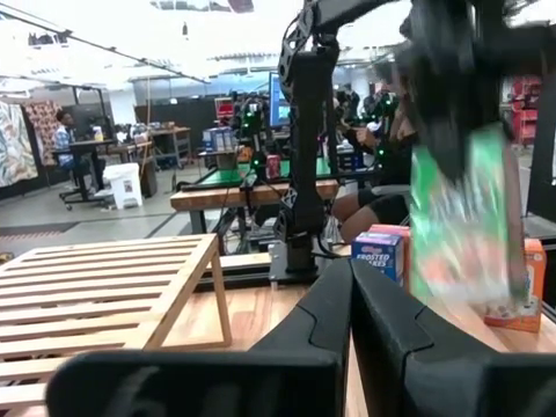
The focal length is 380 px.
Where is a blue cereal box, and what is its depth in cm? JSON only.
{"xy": [377, 247], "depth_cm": 57.9}
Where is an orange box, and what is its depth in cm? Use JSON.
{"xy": [499, 317], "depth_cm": 54.6}
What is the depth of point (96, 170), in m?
5.193
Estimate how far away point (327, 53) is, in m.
0.586
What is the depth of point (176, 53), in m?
4.892
